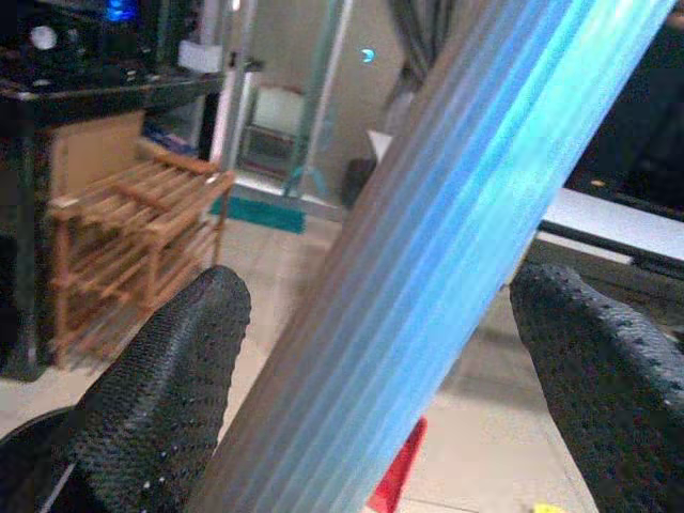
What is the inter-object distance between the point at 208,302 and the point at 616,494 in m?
0.072

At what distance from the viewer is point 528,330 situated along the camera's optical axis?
0.089 m

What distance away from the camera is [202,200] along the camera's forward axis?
1.105 metres

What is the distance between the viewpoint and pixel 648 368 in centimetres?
6.2

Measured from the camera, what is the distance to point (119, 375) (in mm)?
61

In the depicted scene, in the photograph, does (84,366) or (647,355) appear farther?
(84,366)

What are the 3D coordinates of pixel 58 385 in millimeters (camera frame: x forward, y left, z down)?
(925, 622, 279)

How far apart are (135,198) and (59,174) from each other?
5.89 inches

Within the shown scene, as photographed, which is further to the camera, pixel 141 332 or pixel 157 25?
pixel 157 25

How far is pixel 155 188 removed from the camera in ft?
3.503

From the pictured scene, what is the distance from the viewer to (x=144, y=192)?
1018mm

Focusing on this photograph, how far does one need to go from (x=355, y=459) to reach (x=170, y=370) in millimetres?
34

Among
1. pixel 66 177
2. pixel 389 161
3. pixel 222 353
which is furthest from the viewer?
pixel 66 177

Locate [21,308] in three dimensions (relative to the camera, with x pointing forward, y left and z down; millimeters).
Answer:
(873, 662, 106)

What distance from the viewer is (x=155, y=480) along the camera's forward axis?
5.6cm

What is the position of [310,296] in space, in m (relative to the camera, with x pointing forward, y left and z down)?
(0.071, 0.006, 0.007)

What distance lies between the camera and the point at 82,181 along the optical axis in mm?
982

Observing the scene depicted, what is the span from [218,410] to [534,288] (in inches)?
2.54

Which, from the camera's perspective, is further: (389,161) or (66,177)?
(66,177)

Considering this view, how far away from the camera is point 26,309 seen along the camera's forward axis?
34.43 inches

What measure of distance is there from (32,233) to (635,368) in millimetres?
1024

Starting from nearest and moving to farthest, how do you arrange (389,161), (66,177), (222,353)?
(389,161), (222,353), (66,177)

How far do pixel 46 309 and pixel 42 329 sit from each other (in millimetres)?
45
